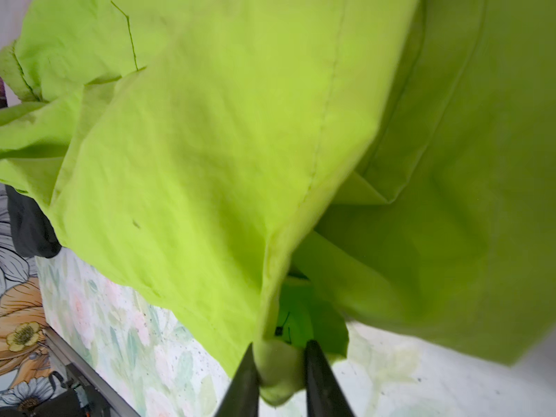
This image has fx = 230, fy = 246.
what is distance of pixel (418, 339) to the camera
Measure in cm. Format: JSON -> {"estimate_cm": 10.3}
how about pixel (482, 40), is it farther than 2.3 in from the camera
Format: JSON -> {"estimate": true}
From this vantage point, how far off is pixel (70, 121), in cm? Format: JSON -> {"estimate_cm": 23.5}
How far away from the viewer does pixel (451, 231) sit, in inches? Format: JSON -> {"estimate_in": 3.5}
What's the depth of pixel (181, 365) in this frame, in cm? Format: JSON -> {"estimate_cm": 23.3}
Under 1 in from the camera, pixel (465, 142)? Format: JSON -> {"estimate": false}
